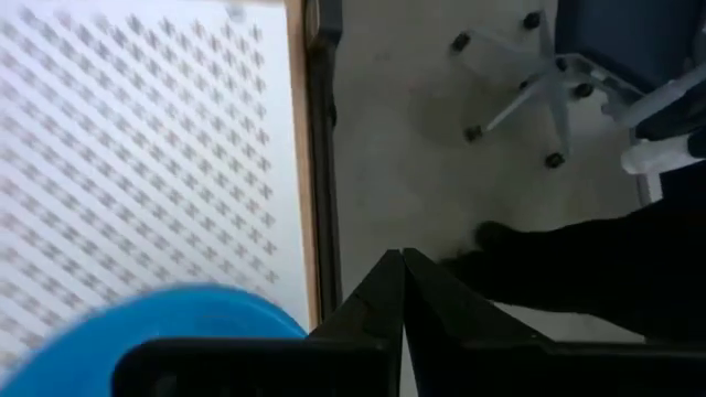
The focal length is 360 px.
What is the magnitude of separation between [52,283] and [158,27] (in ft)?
0.488

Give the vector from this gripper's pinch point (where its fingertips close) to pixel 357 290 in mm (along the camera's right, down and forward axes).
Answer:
(-10, -1, -35)

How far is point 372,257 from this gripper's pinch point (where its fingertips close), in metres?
1.099

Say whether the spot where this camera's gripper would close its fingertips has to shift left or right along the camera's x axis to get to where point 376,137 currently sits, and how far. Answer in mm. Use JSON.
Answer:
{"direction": "right", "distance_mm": 63}

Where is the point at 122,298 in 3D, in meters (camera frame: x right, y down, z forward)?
(-0.118, 0.048, 0.179)

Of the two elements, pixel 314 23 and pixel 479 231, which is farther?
pixel 479 231

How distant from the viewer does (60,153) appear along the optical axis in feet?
0.590

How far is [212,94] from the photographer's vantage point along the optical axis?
8.24 inches

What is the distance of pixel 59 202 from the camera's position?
0.177 m

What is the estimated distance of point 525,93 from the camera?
1.442 m

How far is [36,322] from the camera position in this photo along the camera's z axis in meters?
0.167

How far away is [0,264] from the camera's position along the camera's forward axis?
166 mm

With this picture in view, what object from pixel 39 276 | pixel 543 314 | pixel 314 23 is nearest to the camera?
pixel 39 276

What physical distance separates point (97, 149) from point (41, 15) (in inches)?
3.00

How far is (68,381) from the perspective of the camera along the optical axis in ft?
0.521

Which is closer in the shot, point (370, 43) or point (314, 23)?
point (314, 23)

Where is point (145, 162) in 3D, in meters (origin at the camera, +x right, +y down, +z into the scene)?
(-0.115, -0.022, 0.193)

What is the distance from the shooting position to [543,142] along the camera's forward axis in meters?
1.509

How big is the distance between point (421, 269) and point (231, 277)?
5.60 inches

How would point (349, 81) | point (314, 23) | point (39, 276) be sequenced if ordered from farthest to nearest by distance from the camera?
point (349, 81), point (314, 23), point (39, 276)

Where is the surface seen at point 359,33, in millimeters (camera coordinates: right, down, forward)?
(11, -620, 1303)

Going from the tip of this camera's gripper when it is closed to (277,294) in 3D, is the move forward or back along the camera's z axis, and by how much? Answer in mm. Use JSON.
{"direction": "forward", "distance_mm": 95}

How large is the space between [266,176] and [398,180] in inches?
42.31

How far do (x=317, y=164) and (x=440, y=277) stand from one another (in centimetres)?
31.2

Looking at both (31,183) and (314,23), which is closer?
(31,183)

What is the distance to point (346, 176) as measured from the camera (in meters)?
1.198

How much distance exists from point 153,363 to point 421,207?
4.179ft
